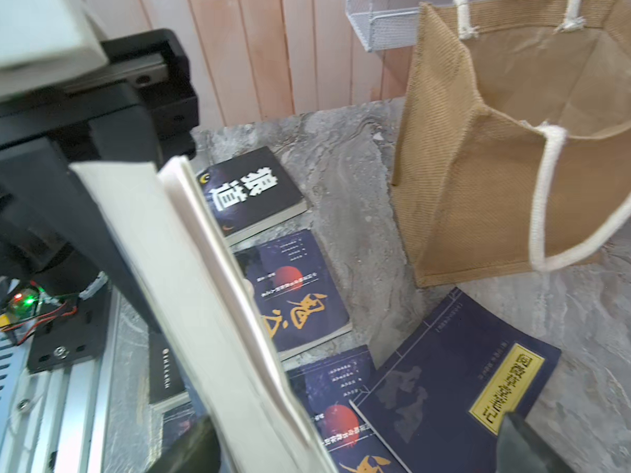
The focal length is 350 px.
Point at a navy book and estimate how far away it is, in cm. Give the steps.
Position in the image: (469, 370)
Edges: (405, 468), (496, 316)
Size in pixels = sqrt((496 - 405)^2 + (468 - 316)^2) = 177 px
Physical size ≈ 18.1 cm
Distance from the camera = focal length * physical size / size in pixels = 350 * 18.1 / 177 = 35.8 cm
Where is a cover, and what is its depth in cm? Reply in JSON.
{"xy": [284, 268], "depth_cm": 43.9}
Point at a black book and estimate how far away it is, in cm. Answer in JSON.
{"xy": [253, 196], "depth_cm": 50.8}
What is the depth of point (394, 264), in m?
0.46
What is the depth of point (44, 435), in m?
0.34
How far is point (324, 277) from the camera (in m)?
0.43
